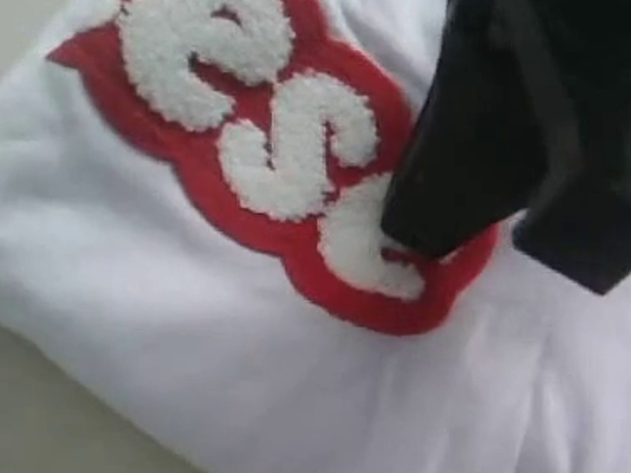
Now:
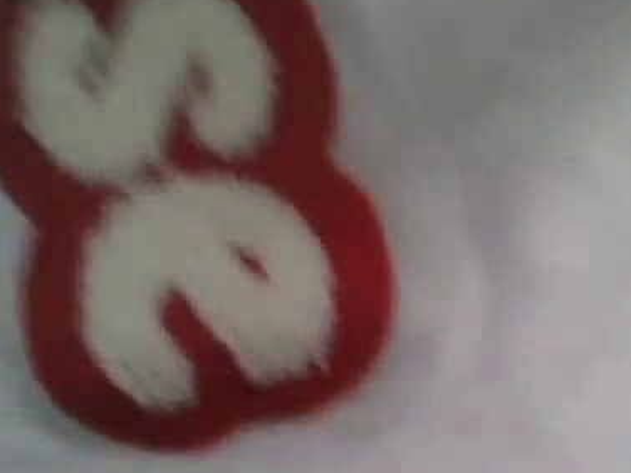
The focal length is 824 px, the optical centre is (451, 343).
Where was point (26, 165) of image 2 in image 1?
out of view
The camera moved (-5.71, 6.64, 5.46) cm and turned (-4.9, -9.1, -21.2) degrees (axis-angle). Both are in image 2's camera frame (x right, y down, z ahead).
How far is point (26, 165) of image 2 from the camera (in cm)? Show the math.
Match in image 1: out of view, so can't triangulate
Depth ≈ 14.8 cm
